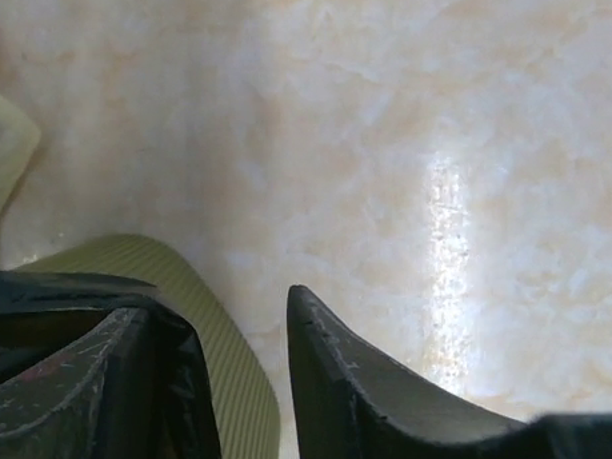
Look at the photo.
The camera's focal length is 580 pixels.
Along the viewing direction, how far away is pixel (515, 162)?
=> Roughly 36.0 cm.
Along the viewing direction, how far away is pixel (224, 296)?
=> Roughly 38.8 cm.
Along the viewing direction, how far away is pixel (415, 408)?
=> Roughly 7.7 cm.
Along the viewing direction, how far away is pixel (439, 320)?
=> Roughly 38.2 cm.
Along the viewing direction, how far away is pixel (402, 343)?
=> Roughly 38.7 cm.
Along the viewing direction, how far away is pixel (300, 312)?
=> Roughly 12.7 cm.
